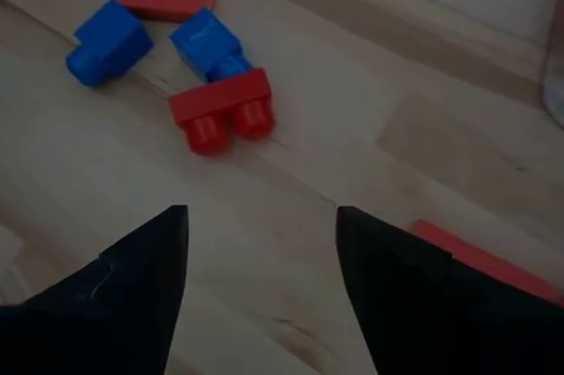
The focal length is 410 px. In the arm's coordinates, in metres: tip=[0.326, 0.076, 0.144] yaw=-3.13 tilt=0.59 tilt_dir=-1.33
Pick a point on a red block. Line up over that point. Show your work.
Red block: pixel (158, 1)
Spot straight below the gripper: (281, 232)
Error right in the image ≈ -0.085 m
Error up in the image ≈ 0.166 m
Image right, in the arm's axes = (cos(yaw), sin(yaw)) = (cos(-3.13), sin(-3.13)) = (-1.000, -0.012)
Image up, in the arm's axes = (-sin(yaw), cos(yaw)) = (0.012, -1.000)
Move = error right · image right + error up · image up = -0.085 · (-1.000, -0.012) + 0.166 · (0.012, -1.000) = (0.087, -0.165) m
Goal = tip + move = (0.326, 0.076) + (0.087, -0.165) = (0.413, -0.089) m
Length of the move = √(0.087² + (-0.165)²) = 0.187 m
Lined up before the move (within 0.02 m)? 0.187 ≥ 0.02, so no
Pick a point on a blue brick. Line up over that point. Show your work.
Blue brick: pixel (116, 43)
Spot straight below the gripper: (281, 232)
Error right in the image ≈ -0.107 m
Error up in the image ≈ 0.125 m
Image right, in the arm's axes = (cos(yaw), sin(yaw)) = (cos(-3.13), sin(-3.13)) = (-1.000, -0.012)
Image up, in the arm's axes = (-sin(yaw), cos(yaw)) = (0.012, -1.000)
Move = error right · image right + error up · image up = -0.107 · (-1.000, -0.012) + 0.125 · (0.012, -1.000) = (0.108, -0.124) m
Goal = tip + move = (0.326, 0.076) + (0.108, -0.124) = (0.434, -0.048) m
Length of the move = √(0.108² + (-0.124)²) = 0.164 m
Lined up before the move (within 0.02 m)? 0.164 ≥ 0.02, so no
